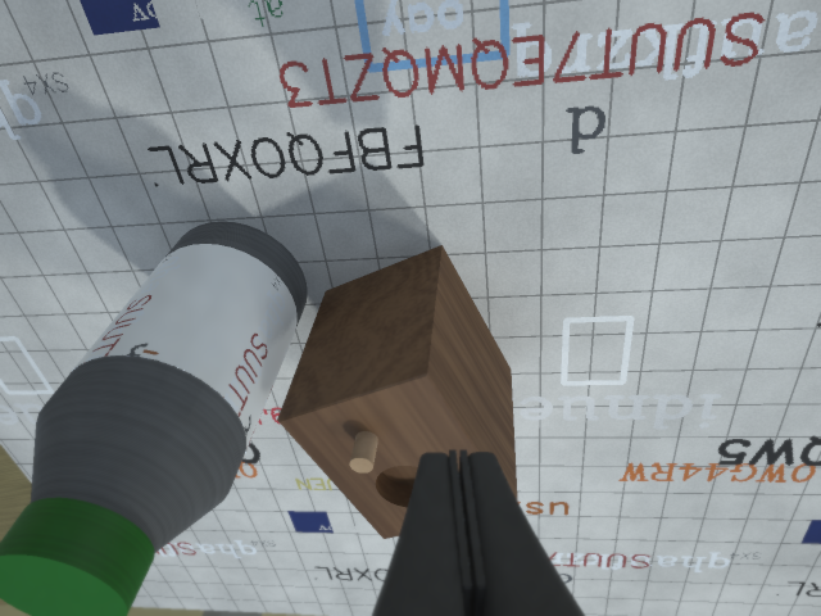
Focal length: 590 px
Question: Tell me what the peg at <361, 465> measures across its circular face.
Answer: 0.6 centimeters.

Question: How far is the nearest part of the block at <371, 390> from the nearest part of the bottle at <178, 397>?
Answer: 0.7 centimeters.

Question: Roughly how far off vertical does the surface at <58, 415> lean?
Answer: 28°.

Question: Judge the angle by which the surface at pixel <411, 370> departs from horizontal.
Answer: 90°.

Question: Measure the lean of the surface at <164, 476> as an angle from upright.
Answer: 28°.

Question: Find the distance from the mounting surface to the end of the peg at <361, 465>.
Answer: 0.9 centimeters.

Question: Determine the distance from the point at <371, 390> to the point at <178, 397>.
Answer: 4.7 centimeters.

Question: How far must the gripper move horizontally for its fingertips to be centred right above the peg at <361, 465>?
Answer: 3.7 centimeters.

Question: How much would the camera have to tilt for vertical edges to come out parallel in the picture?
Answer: 53°.

